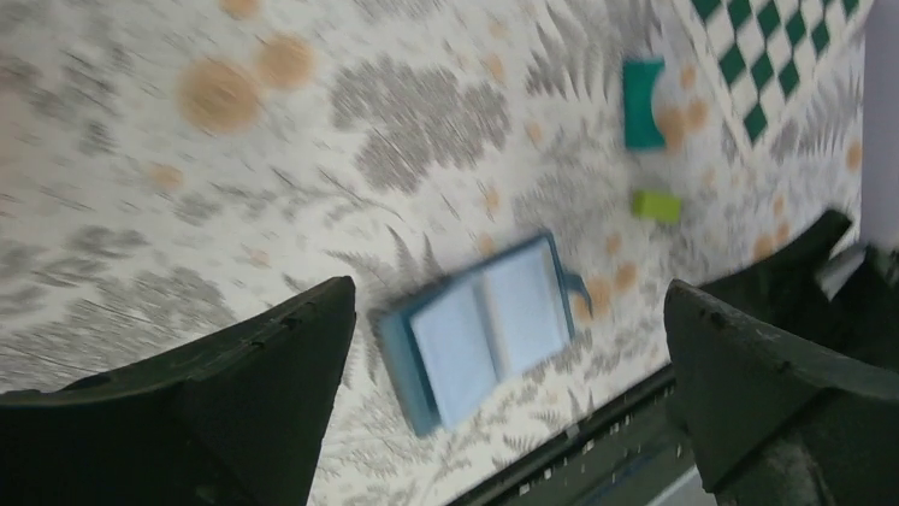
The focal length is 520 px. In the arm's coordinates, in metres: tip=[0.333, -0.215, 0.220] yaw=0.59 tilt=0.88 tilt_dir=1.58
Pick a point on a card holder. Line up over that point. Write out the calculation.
Card holder: pixel (481, 331)
Spot straight below the gripper: (321, 203)
Gap right in the picture ≈ 0.107 m
Gap up in the picture ≈ -0.103 m
Picture right, in the arm's axes = (cos(yaw), sin(yaw)) = (cos(0.59), sin(0.59)) = (0.831, 0.556)
Picture up, in the arm's axes = (-sin(yaw), cos(yaw)) = (-0.556, 0.831)
Move = gap right * picture right + gap up * picture up = 0.107 * (0.831, 0.556) + (-0.103) * (-0.556, 0.831) = (0.146, -0.026) m
Goal = tip + move = (0.333, -0.215) + (0.146, -0.026) = (0.479, -0.241) m
Distance to move = sqrt(0.146^2 + (-0.026)^2) = 0.148 m
Lined up already (within 0.02 m)? 0.148 >= 0.02, so no
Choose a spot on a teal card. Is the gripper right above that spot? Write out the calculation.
Teal card: pixel (643, 104)
Spot straight below the gripper: (321, 203)
Gap right in the picture ≈ 0.266 m
Gap up in the picture ≈ 0.067 m
Picture right, in the arm's axes = (cos(yaw), sin(yaw)) = (cos(0.59), sin(0.59)) = (0.831, 0.556)
Picture up, in the arm's axes = (-sin(yaw), cos(yaw)) = (-0.556, 0.831)
Move = gap right * picture right + gap up * picture up = 0.266 * (0.831, 0.556) + 0.067 * (-0.556, 0.831) = (0.184, 0.204) m
Goal = tip + move = (0.333, -0.215) + (0.184, 0.204) = (0.517, -0.011) m
Distance to move = sqrt(0.184^2 + 0.204^2) = 0.275 m
Lined up (within 0.02 m)? 0.275 >= 0.02, so no
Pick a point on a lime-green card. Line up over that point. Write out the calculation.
Lime-green card: pixel (657, 206)
Spot straight below the gripper: (321, 203)
Gap right in the picture ≈ 0.289 m
Gap up in the picture ≈ -0.023 m
Picture right, in the arm's axes = (cos(yaw), sin(yaw)) = (cos(0.59), sin(0.59)) = (0.831, 0.556)
Picture up, in the arm's axes = (-sin(yaw), cos(yaw)) = (-0.556, 0.831)
Move = gap right * picture right + gap up * picture up = 0.289 * (0.831, 0.556) + (-0.023) * (-0.556, 0.831) = (0.253, 0.142) m
Goal = tip + move = (0.333, -0.215) + (0.253, 0.142) = (0.586, -0.073) m
Distance to move = sqrt(0.253^2 + 0.142^2) = 0.290 m
Lined up already (within 0.02 m)? 0.290 >= 0.02, so no
